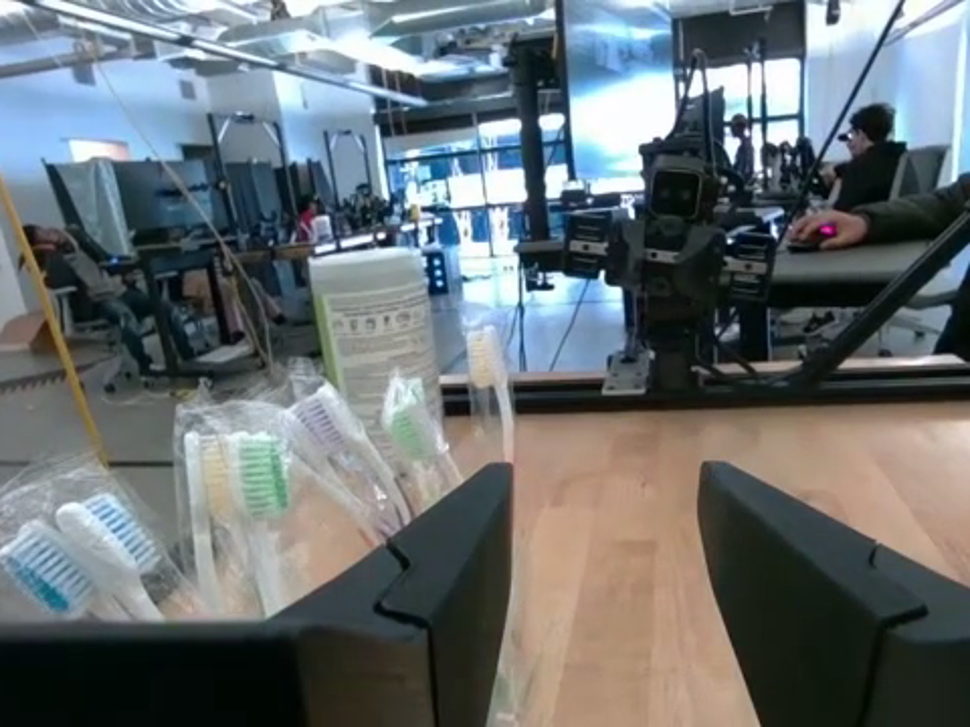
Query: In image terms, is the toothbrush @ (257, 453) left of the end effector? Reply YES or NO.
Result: YES
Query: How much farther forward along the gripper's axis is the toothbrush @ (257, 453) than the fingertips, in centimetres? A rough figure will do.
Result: around 9 cm
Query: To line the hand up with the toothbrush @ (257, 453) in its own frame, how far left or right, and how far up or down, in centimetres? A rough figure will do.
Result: left 10 cm and down 4 cm
